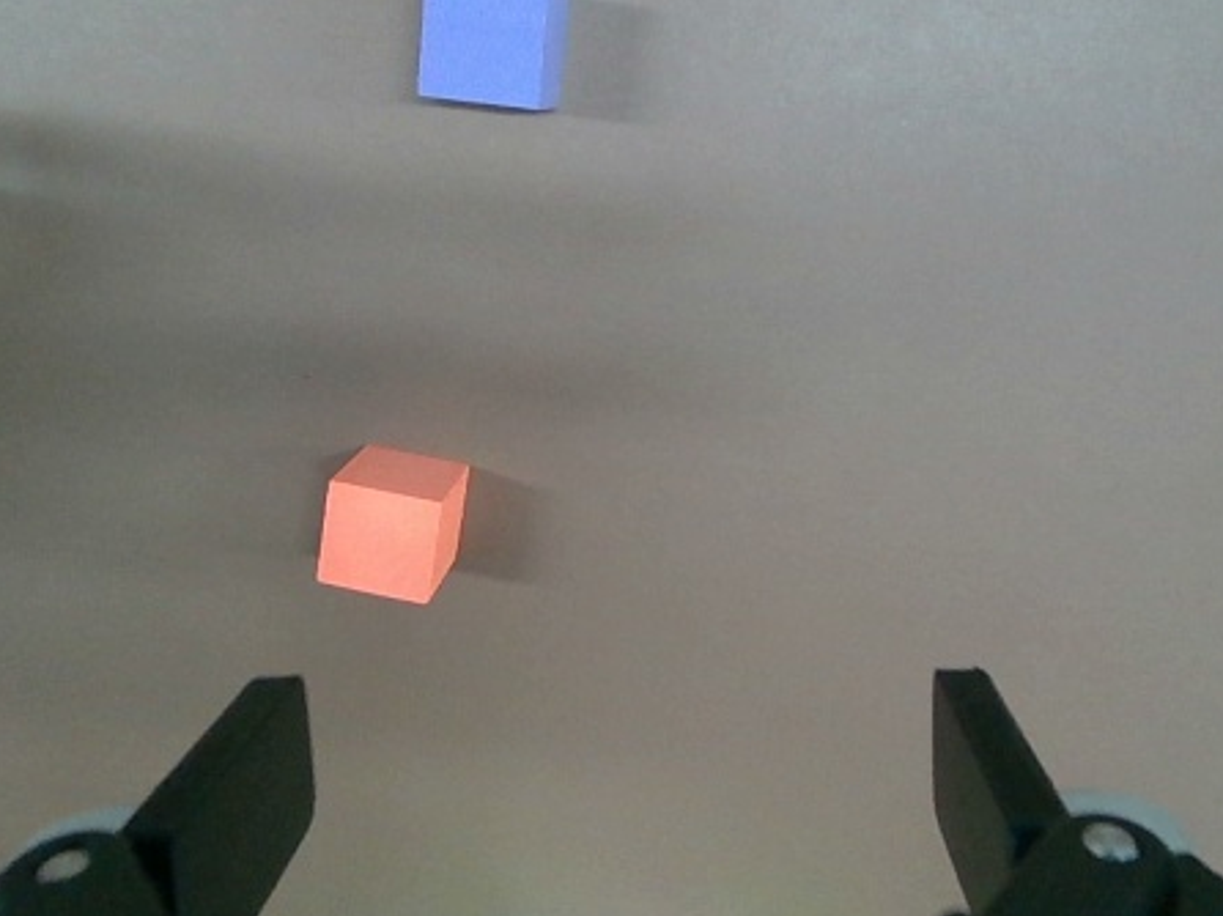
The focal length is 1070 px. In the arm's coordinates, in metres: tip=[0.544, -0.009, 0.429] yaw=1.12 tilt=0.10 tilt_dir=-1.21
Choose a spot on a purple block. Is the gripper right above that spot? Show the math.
Purple block: at (489, 42)
Where the gripper would land: (717, 268)
Offset right in the picture ~ -0.107 m
Offset up in the picture ~ 0.119 m
Picture right, in the arm's axes = (cos(yaw), sin(yaw)) = (cos(1.12), sin(1.12)) = (0.436, 0.900)
Picture up, in the arm's axes = (-sin(yaw), cos(yaw)) = (-0.900, 0.436)
Move = offset right * picture right + offset up * picture up = -0.107 * (0.436, 0.900) + 0.119 * (-0.900, 0.436) = (-0.154, -0.044) m
New position = tip + move = (0.544, -0.009) + (-0.154, -0.044) = (0.390, -0.053) m
Distance to move = sqrt((-0.154)**2 + (-0.044)**2) = 0.160 m
Lined up (within 0.02 m)? 0.160 >= 0.02, so no
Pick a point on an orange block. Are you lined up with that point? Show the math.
Orange block: at (390, 522)
Where the gripper would land: (717, 268)
Offset right in the picture ~ -0.174 m
Offset up in the picture ~ -0.127 m
Picture right, in the arm's axes = (cos(yaw), sin(yaw)) = (cos(1.12), sin(1.12)) = (0.436, 0.900)
Picture up, in the arm's axes = (-sin(yaw), cos(yaw)) = (-0.900, 0.436)
Move = offset right * picture right + offset up * picture up = -0.174 * (0.436, 0.900) + (-0.127) * (-0.900, 0.436) = (0.038, -0.212) m
New position = tip + move = (0.544, -0.009) + (0.038, -0.212) = (0.582, -0.221) m
Distance to move = sqrt(0.038**2 + (-0.212)**2) = 0.215 m
Lined up (within 0.02 m)? 0.215 >= 0.02, so no
